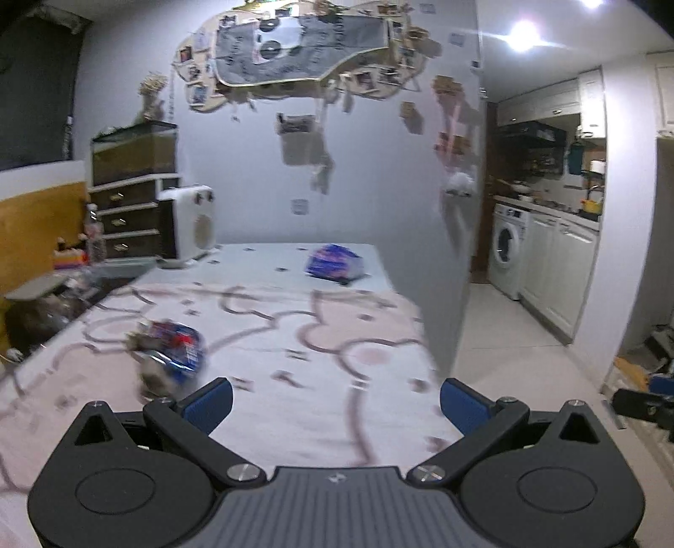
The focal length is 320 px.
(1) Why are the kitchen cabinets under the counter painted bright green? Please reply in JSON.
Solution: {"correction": "The cabinets under the counter are not bright green; they are white."}
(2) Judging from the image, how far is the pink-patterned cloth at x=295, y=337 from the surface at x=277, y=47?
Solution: Straight line: 104.8 cm.
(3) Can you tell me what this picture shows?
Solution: A gripper with two dark fingers with blue pads reaches over a table covered in a patterned cloth with a couple of colourful packages on it, in a home with a kitchen area visible on the right.
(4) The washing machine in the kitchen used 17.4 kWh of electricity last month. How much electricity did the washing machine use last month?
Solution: The washing machine used 17.4 kWh last month.
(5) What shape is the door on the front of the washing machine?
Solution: The washing machine's door is round.
